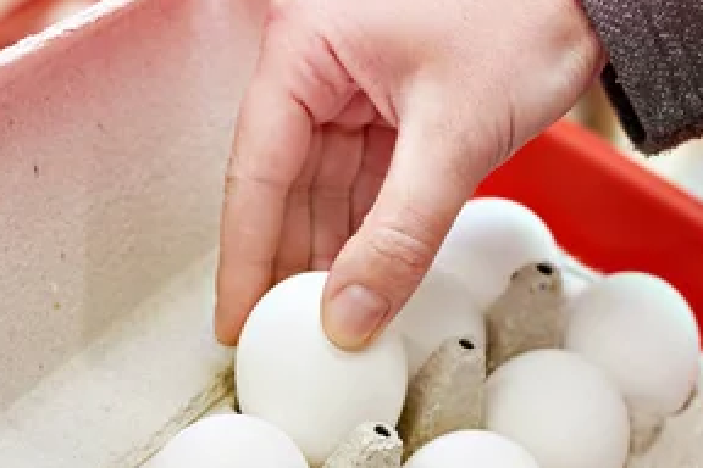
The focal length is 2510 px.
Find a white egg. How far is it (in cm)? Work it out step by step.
Location: (313, 371)
Edge pixels: (250, 318), (396, 422)
Span in pixels = sqrt((396 - 250)^2 + (422 - 318)^2) = 179 px
Actual span ≈ 4.7 cm
Distance from the camera = focal length * actual span / span in pixels = 2510 * 4.7 / 179 = 65.9 cm
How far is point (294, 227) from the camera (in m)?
0.710
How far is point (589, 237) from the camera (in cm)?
80.4
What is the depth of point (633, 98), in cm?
67.6
